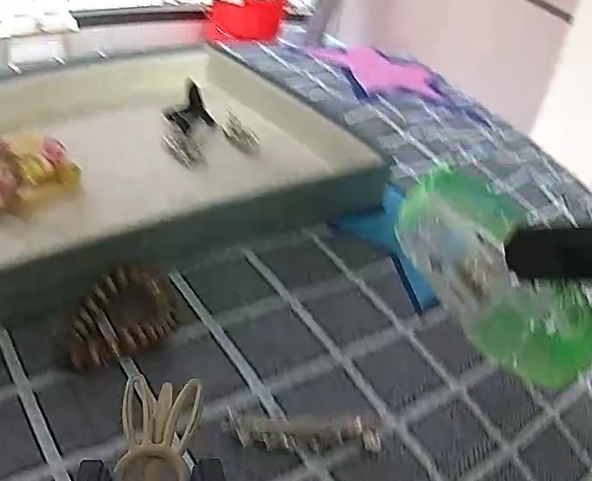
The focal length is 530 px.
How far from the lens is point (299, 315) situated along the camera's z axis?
0.819ft

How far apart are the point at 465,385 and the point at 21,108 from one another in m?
0.33

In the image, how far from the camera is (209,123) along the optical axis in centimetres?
37.0

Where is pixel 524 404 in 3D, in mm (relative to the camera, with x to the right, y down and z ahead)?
(118, 73, 241)

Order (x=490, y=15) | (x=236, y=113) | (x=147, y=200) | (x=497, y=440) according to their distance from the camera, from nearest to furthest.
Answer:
(x=497, y=440), (x=147, y=200), (x=236, y=113), (x=490, y=15)

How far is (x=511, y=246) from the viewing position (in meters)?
0.17

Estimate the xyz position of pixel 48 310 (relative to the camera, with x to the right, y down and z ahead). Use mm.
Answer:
(-106, 29, 212)

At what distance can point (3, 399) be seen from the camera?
6.85 inches

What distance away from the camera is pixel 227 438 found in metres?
0.19

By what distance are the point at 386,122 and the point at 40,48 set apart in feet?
5.41

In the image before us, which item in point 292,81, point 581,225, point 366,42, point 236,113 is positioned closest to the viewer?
point 581,225

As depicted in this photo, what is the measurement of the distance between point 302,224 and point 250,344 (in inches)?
3.67

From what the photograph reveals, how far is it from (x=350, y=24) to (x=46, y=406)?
2.32 m

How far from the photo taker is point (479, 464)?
0.21 metres

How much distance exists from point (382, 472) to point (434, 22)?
1.97 metres

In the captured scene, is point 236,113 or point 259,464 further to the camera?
point 236,113

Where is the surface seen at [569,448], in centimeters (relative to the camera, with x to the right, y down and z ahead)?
(14.2, 9.1, 22.7)

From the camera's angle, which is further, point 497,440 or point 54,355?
point 497,440

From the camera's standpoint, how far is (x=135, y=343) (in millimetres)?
202

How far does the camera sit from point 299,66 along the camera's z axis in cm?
53.9

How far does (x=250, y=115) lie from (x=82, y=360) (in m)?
0.27

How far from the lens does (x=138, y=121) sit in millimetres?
365

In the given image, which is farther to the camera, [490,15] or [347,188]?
[490,15]
